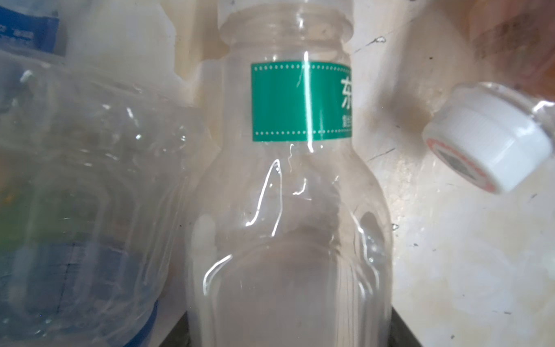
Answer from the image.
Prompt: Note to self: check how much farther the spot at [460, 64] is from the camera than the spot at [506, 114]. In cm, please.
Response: ~3.5 centimeters.

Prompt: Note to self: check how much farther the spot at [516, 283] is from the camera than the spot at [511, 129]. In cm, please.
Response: ~5.3 centimeters.

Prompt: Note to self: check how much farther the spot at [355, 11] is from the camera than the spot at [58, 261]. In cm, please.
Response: ~3.4 centimeters.

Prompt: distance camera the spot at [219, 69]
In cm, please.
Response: ~11.2 centimeters.

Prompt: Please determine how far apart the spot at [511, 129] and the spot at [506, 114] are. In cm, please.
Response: ~0.4 centimeters.

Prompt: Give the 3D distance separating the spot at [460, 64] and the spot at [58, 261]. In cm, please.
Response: ~14.7 centimeters.

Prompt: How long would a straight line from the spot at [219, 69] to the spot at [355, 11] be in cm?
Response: ~5.9 centimeters.

